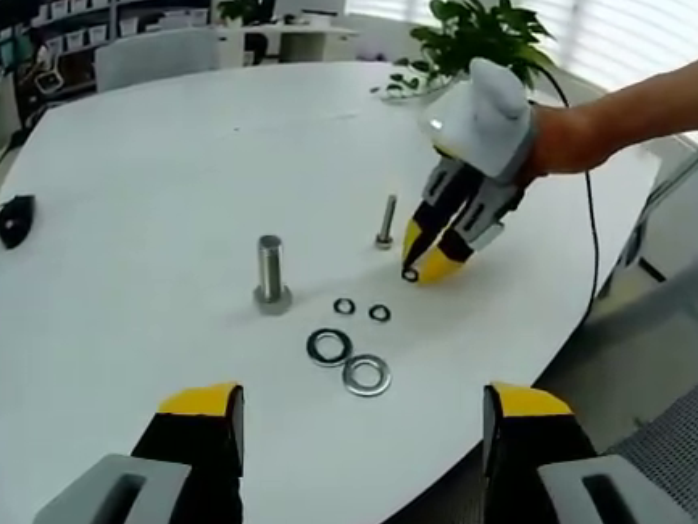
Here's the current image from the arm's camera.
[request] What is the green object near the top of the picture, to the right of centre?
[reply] A leafy plant
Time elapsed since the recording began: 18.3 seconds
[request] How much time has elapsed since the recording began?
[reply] The elapsed time since the recording began is 18.3 seconds.
[request] Let me know whether the large washers at <368, 374> is farther from the camera than 0.1m.
[reply] yes
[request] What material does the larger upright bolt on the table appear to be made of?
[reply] It appears to be made of shiny, silver-coloured metal.
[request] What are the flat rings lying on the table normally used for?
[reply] They are normally placed beneath a bolt head or nut to spread the load of the fastener.
